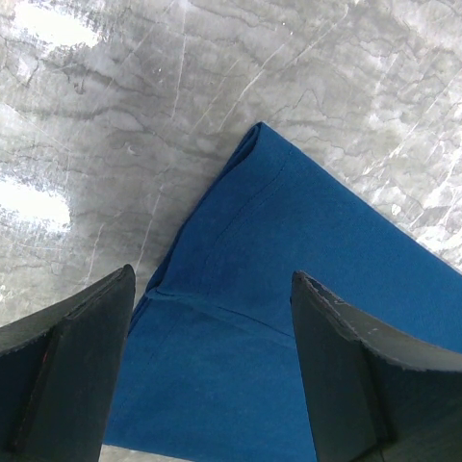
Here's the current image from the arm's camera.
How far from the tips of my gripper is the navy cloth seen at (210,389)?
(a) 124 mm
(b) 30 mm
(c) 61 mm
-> a
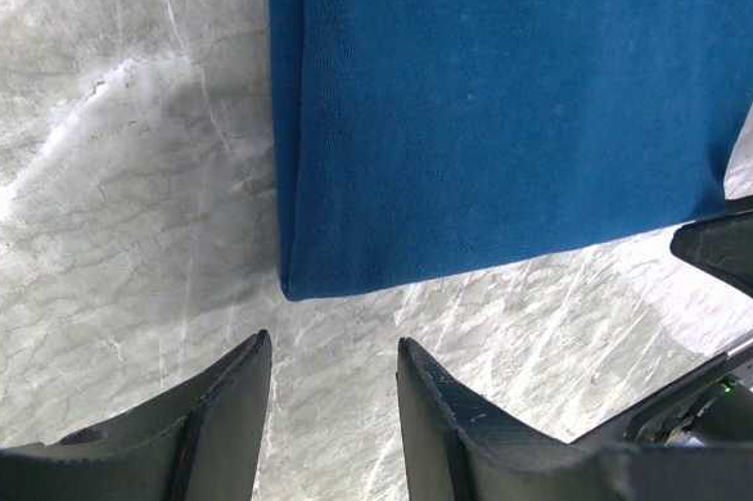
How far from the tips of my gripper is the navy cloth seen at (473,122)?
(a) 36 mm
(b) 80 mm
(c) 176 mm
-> b
